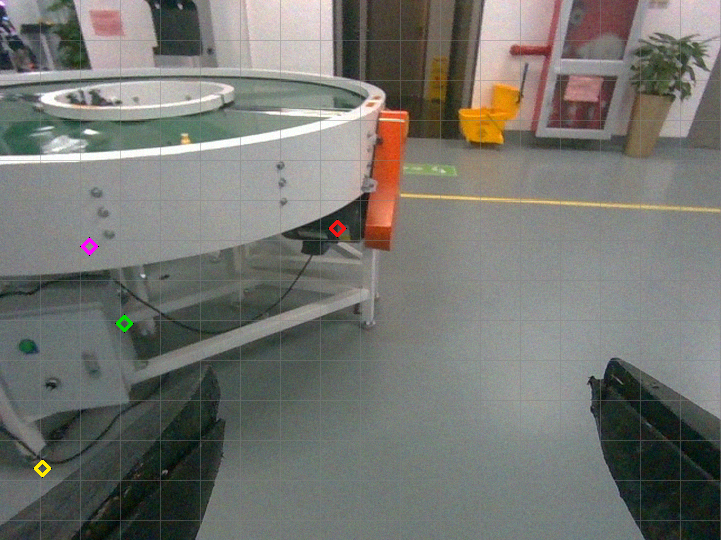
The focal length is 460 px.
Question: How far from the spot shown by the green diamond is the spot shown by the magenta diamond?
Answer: 1.2 ft.

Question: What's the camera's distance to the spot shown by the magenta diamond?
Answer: 3.0 ft.

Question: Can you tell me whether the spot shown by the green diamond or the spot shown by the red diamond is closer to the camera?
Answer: The spot shown by the green diamond.

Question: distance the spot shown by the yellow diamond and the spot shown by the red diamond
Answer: 3.5 ft.

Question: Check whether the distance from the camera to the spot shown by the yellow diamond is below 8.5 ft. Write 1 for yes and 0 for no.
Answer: 1

